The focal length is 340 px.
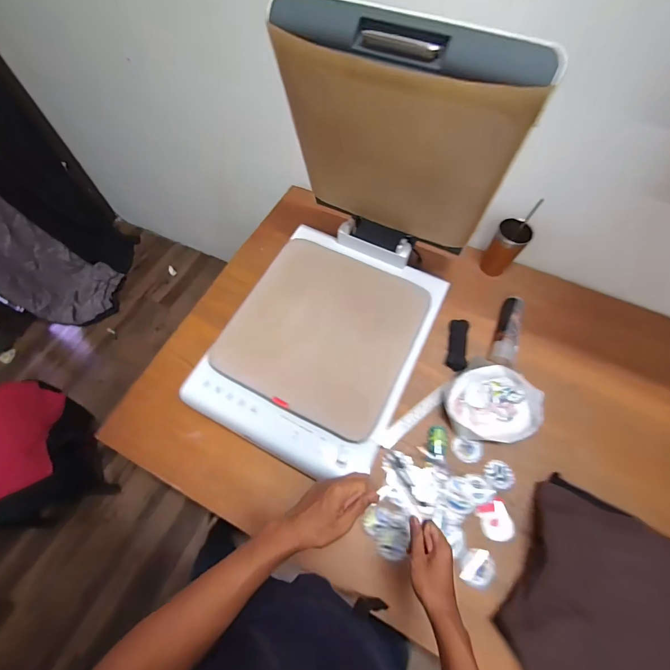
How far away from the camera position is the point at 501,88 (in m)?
0.445

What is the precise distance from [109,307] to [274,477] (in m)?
1.635

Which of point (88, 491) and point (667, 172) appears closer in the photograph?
point (667, 172)

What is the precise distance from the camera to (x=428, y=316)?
804 millimetres

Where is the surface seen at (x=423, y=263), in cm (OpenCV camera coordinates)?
(23.5, -19.1, 92.5)

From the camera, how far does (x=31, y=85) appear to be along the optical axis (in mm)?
1479

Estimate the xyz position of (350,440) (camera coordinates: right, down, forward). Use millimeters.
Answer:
(28, 213, 697)

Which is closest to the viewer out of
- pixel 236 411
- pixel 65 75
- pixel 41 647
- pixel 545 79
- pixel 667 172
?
pixel 545 79

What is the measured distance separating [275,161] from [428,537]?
2.252 meters

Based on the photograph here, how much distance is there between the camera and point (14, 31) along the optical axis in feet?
4.373

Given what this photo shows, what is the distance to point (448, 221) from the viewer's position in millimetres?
732

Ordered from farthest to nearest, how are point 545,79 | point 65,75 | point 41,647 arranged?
point 65,75 → point 41,647 → point 545,79

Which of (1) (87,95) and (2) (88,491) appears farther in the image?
(1) (87,95)

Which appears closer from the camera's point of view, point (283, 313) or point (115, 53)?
point (283, 313)

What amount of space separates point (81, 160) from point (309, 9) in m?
1.919

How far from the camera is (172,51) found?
1.678 m

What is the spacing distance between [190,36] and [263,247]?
152.5 centimetres

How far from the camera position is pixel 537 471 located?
751mm

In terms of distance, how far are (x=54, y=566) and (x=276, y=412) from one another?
54.63 inches

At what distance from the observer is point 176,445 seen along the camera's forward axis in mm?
764

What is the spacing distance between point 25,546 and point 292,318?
1538mm

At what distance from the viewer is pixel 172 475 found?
0.738 meters

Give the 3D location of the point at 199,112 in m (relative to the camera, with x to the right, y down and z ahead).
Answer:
(-0.778, -1.267, 1.894)
